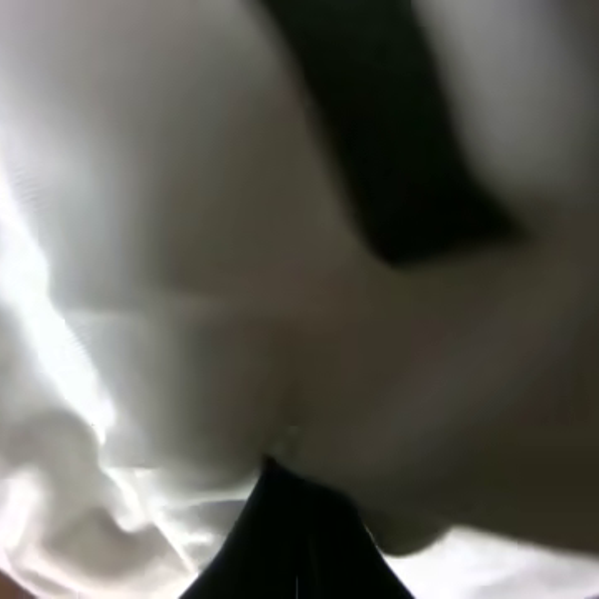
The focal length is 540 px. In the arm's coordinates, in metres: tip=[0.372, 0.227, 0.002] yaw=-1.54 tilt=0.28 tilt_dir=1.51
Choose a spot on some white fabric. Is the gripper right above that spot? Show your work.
White fabric: pixel (92, 310)
Where the gripper would land: (329, 421)
Offset right in the image: about -0.055 m
Offset up in the image: about 0.019 m
Image right, in the arm's axes = (cos(yaw), sin(yaw)) = (cos(-1.54), sin(-1.54)) = (0.031, -1.000)
Image up, in the arm's axes = (-sin(yaw), cos(yaw)) = (1.000, 0.031)
Move = offset right * image right + offset up * image up = -0.055 * (0.031, -1.000) + 0.019 * (1.000, 0.031) = (0.017, 0.056) m
Goal = tip + move = (0.372, 0.227) + (0.017, 0.056) = (0.389, 0.283) m
Distance to move = sqrt(0.017^2 + 0.056^2) = 0.059 m
Lined up (within 0.02 m)? 0.059 >= 0.02, so no
